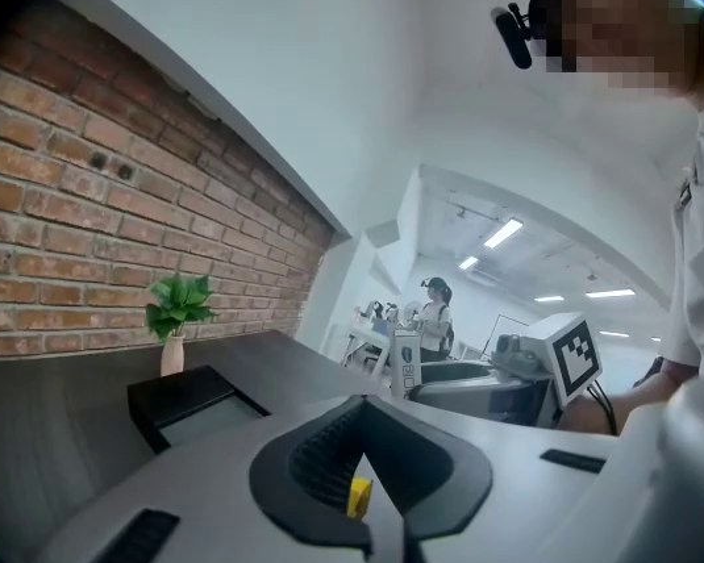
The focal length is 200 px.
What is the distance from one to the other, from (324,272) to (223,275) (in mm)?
702

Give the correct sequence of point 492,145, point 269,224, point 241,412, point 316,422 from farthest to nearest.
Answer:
point 492,145, point 269,224, point 241,412, point 316,422

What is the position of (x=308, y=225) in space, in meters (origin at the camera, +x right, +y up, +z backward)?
(-0.233, 0.301, -1.037)

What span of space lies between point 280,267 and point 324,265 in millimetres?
389

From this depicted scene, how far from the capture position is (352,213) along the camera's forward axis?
3.710ft

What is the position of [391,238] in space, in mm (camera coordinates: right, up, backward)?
(301, 332, -1489)

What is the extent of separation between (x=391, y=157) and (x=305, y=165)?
0.857 m

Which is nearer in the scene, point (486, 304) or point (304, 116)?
point (304, 116)

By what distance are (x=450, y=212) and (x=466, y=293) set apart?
7.112 ft

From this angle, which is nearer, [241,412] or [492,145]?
[241,412]

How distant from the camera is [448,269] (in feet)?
15.259

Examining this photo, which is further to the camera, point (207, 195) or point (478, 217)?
point (478, 217)

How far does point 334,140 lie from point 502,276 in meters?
5.161

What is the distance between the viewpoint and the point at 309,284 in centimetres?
127.8

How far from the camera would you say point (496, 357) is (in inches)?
7.24

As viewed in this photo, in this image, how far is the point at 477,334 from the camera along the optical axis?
4.249m

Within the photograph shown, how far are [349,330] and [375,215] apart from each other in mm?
955

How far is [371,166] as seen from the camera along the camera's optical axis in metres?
1.110

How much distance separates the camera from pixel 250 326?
34.57 inches

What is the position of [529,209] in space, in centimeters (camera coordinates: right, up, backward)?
(132.1, 56.4, -113.5)

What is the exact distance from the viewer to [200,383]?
1.108ft

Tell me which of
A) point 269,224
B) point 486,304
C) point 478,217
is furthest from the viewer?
point 486,304

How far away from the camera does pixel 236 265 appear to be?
70.2 cm
